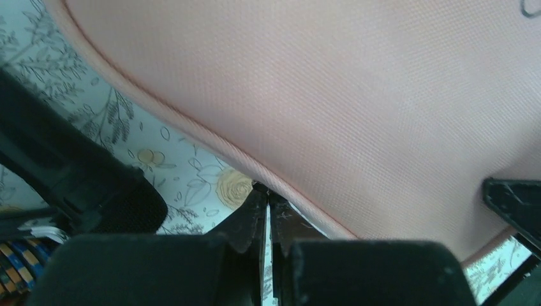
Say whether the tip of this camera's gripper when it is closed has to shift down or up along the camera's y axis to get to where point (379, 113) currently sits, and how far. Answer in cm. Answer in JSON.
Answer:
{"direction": "up", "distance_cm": 3.6}

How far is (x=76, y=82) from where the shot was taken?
0.16 metres

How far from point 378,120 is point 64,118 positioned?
0.17 m

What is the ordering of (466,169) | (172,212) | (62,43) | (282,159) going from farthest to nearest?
(172,212) → (62,43) → (466,169) → (282,159)

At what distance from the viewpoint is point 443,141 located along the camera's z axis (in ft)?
0.41

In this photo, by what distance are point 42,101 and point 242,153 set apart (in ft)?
0.42

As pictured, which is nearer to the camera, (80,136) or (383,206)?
(383,206)

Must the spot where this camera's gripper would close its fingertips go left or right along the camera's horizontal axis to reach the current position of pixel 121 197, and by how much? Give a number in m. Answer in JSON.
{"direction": "left", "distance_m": 0.083}

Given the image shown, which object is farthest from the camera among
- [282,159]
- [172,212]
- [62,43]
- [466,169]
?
[172,212]

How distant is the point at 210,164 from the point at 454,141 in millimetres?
147

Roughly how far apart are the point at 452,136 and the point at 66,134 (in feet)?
0.64

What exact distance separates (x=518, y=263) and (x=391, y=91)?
0.34 metres

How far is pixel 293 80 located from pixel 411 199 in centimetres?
7.9

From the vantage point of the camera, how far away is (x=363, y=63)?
0.11 metres

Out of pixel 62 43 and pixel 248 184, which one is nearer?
pixel 62 43

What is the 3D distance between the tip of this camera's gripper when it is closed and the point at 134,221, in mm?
82

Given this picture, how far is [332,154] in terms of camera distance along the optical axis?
0.11 meters

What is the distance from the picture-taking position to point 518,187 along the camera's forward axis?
125 mm

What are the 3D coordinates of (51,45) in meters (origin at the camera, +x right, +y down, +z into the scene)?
(-0.124, -0.062, 0.152)

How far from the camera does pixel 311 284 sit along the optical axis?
31 millimetres

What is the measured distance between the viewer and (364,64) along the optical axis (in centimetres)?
10.7

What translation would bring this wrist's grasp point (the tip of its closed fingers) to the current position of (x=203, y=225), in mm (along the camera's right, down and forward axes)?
(-52, 36, 65)

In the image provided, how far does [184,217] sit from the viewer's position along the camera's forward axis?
20.9cm

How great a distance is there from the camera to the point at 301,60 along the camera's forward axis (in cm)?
10.0

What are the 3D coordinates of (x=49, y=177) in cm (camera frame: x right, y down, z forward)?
(-11.7, 1.1, 14.3)

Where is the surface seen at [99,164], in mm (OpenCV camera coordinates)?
(-96, 5, 152)

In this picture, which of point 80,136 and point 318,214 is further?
point 80,136
